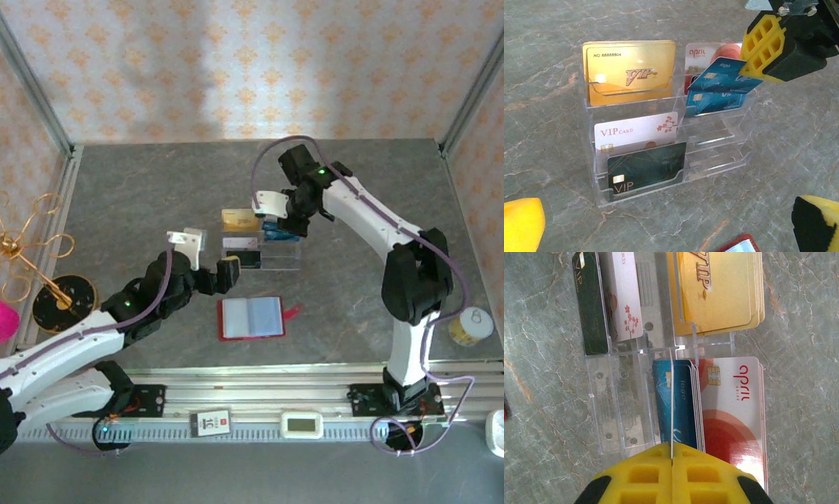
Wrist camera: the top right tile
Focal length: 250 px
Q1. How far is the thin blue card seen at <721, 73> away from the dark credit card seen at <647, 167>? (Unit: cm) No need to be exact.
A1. The distance is about 12 cm.

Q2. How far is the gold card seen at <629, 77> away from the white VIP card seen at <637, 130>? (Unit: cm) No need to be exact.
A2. The distance is about 5 cm.

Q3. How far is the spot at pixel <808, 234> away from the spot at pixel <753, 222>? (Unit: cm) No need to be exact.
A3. The distance is about 23 cm.

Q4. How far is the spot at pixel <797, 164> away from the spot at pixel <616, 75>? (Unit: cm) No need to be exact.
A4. The distance is about 29 cm.

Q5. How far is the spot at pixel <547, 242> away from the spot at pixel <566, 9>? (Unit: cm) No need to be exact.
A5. The distance is about 36 cm.

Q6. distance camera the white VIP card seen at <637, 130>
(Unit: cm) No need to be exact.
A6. Around 25 cm.

